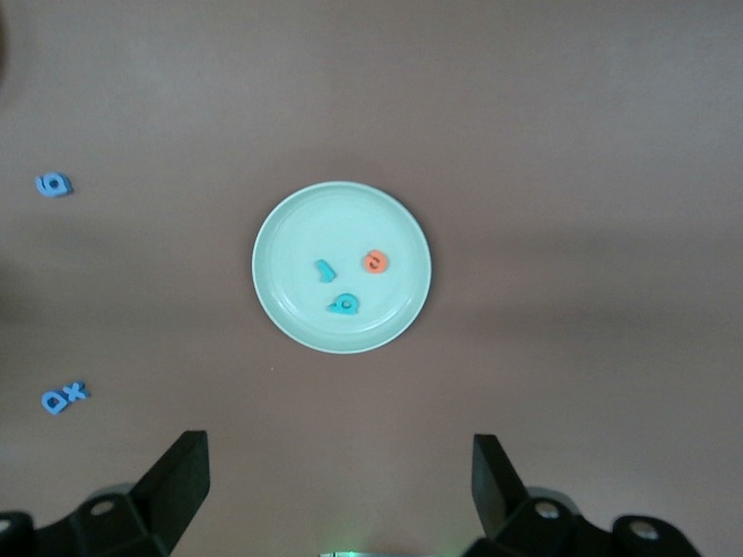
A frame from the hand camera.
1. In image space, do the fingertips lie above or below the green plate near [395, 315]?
below
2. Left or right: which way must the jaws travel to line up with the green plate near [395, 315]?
right
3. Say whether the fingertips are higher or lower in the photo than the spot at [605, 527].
higher
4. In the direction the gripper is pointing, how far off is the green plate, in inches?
14.3
